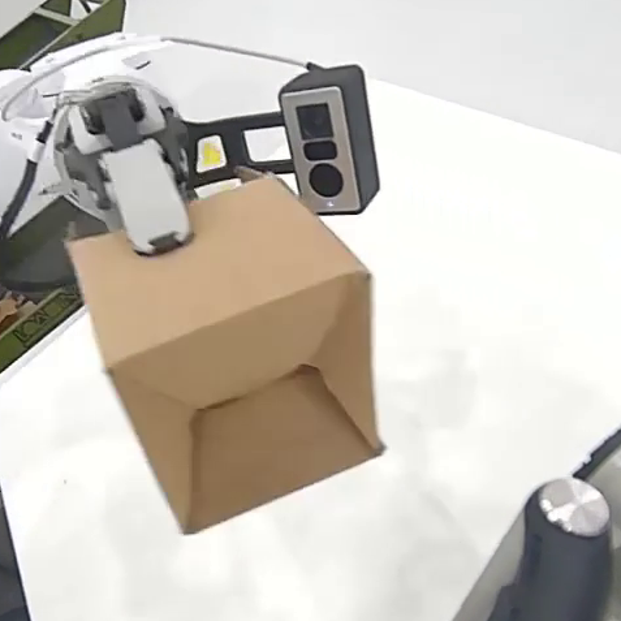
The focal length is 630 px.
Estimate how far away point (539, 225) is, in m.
0.48
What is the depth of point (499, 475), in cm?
38.3
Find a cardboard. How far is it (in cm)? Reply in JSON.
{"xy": [234, 344], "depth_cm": 18.5}
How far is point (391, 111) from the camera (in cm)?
68.1
